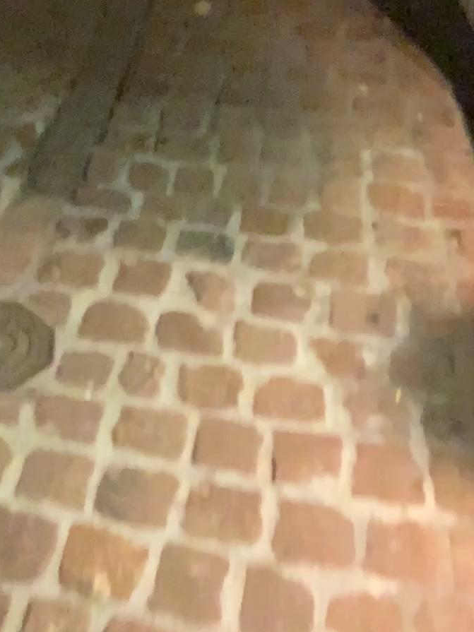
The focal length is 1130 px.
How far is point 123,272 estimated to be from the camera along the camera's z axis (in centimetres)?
186

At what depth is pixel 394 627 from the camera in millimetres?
1425

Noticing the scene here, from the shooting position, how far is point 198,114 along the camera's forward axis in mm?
2252

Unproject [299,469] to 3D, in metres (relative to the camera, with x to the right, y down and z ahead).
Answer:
(0.08, 0.21, 1.59)

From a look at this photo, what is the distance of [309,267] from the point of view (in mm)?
1918

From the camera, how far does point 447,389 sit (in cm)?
175

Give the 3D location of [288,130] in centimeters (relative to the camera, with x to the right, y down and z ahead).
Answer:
(10, -37, 223)

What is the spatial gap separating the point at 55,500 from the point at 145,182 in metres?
0.74

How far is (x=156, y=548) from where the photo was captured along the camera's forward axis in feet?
4.79

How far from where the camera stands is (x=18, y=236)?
1899 mm

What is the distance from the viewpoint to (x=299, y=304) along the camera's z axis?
1.85 meters

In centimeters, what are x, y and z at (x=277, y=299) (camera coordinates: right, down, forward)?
(7, -3, 185)

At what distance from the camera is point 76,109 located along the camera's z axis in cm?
222
